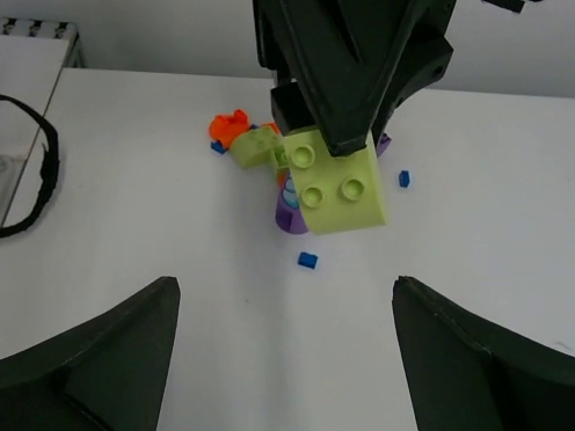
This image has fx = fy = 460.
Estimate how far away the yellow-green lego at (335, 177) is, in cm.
17.0
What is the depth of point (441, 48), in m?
0.243
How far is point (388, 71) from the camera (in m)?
0.166
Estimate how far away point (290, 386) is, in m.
0.338
